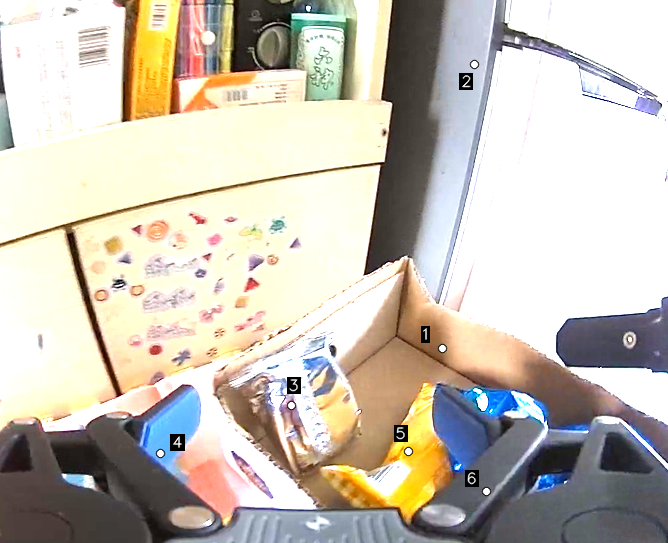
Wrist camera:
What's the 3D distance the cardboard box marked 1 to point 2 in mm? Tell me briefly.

roughly 262 millimetres

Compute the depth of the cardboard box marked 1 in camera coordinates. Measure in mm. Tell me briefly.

About 347 millimetres.

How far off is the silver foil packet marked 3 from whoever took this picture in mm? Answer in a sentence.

Its depth is about 234 millimetres.

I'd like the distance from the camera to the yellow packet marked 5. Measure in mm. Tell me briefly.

Maybe 222 millimetres.

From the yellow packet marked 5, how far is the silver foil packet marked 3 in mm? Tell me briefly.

Roughly 72 millimetres.

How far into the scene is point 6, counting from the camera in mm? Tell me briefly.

Maybe 63 millimetres.

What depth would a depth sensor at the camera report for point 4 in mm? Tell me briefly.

102 millimetres.

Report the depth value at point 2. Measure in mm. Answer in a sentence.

That's 349 millimetres.

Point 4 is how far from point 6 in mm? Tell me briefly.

Looks like 85 millimetres.

